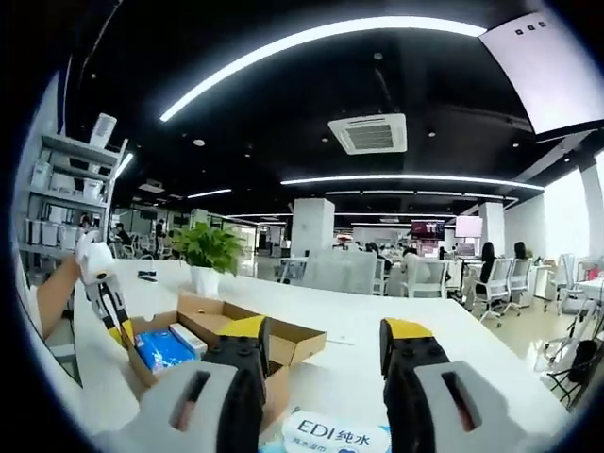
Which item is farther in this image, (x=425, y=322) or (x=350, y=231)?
(x=350, y=231)

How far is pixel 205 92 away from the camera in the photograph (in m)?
1.716

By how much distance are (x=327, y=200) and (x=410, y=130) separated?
3344 mm

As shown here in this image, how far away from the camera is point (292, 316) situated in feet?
2.182

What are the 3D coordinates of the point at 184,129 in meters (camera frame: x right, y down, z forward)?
(-2.159, -1.621, 2.362)

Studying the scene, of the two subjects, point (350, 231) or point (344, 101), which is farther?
point (350, 231)

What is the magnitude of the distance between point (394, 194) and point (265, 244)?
3.644 m

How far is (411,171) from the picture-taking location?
3.518m

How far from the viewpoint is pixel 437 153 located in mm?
2767

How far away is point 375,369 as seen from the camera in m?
0.336

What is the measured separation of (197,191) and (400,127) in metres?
5.283

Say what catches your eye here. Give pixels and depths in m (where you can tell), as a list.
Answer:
- white wipes pack (330, 436)
- potted plant (209, 250): 0.780 m
- table (374, 330): 0.554 m
- blue pack (162, 347)
- box (293, 342)

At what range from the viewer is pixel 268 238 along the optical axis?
5170 millimetres

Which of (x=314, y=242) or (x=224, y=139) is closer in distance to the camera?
(x=224, y=139)

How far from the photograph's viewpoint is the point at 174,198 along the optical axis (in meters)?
4.783

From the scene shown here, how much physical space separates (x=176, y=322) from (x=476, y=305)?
3.826m

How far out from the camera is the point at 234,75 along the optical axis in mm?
1557

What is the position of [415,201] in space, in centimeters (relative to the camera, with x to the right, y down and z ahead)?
(263.8, -78.3, 492.1)
